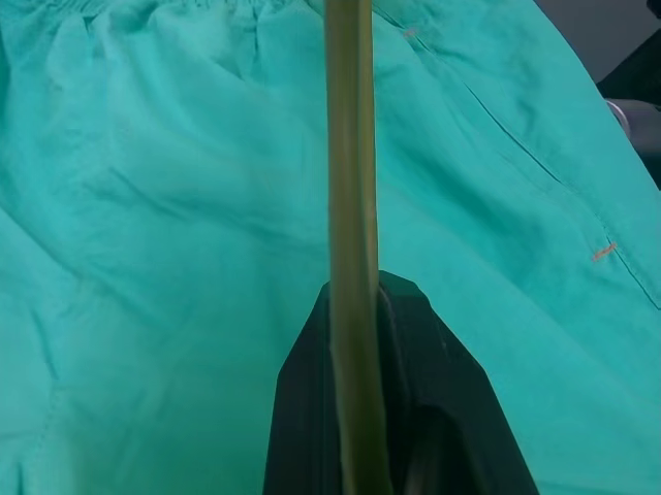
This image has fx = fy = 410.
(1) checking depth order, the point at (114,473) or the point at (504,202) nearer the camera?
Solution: point at (114,473)
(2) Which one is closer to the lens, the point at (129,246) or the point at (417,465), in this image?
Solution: point at (417,465)
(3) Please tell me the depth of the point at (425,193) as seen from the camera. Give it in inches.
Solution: 6.3
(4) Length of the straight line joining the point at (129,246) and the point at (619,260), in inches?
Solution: 6.9
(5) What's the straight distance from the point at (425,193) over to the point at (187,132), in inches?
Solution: 3.8
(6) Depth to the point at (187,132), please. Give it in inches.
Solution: 6.4
